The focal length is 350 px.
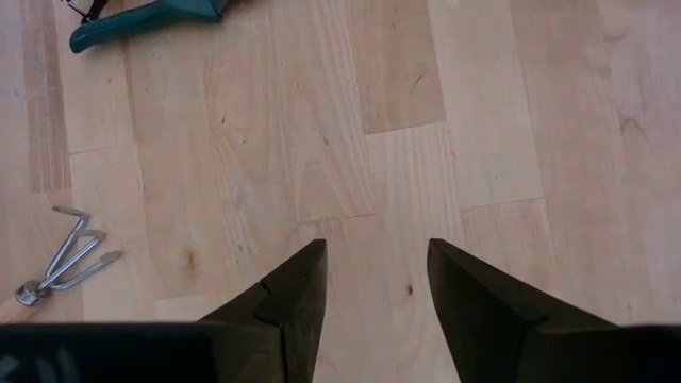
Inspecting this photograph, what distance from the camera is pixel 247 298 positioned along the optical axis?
6.7 centimetres

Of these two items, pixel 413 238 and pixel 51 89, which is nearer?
pixel 413 238

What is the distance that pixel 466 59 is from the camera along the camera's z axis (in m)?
0.201

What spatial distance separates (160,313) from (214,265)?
0.045 metres

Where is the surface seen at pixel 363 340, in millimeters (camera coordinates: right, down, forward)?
(12, 84, 196)

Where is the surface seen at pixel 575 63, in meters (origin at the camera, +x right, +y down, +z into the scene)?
(0.133, -0.075, 0.195)

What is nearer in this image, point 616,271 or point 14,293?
point 616,271

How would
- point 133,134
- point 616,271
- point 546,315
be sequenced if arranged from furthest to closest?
point 133,134 > point 616,271 > point 546,315

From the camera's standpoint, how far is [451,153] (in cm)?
19.8

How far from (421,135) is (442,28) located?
0.066 metres

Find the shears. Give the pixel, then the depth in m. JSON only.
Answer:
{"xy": [149, 21], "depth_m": 0.211}

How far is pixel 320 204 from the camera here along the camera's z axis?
0.665 ft

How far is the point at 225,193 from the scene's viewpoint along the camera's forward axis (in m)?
0.208

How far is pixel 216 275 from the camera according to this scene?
0.205 meters

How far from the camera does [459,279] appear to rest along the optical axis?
0.082 metres

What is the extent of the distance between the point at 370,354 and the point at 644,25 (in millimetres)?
243

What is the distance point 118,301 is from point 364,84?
0.200 metres

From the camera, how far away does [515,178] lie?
19.4 cm
